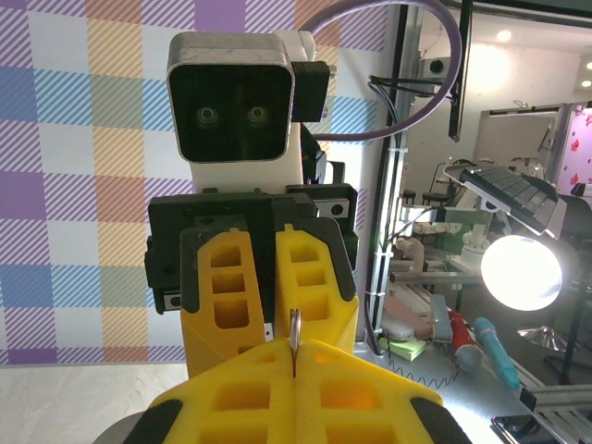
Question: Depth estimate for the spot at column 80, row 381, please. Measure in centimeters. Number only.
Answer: 61.3

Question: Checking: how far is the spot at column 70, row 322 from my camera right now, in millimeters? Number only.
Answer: 719

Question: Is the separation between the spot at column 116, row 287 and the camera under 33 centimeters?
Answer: No

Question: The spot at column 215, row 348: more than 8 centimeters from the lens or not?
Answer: Yes

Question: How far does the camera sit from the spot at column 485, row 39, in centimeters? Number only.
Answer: 414.3

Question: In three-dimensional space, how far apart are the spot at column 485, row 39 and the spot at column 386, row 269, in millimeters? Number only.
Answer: 4527

